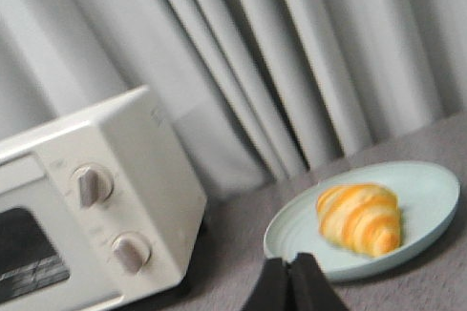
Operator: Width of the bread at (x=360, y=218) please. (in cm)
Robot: 8.2 cm
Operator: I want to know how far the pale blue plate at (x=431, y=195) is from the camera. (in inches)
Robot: 18.9 in
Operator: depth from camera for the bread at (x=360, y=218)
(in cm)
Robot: 42.8 cm
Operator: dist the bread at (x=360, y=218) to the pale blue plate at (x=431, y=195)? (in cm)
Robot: 9.8 cm
